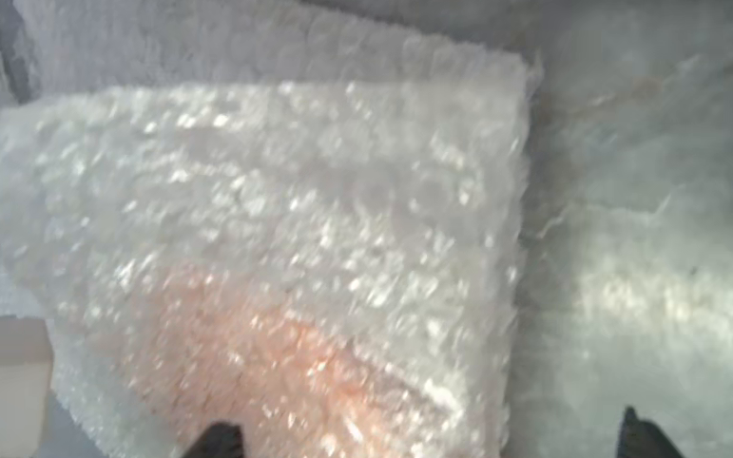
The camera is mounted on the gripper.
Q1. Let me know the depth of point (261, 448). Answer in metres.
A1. I'd estimate 0.251 m.

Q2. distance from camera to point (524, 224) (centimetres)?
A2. The depth is 14.4 cm.

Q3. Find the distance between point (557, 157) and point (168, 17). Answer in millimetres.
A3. It comes to 140 mm.

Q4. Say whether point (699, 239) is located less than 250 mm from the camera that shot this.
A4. Yes.

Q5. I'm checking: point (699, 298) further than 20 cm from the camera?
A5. No.

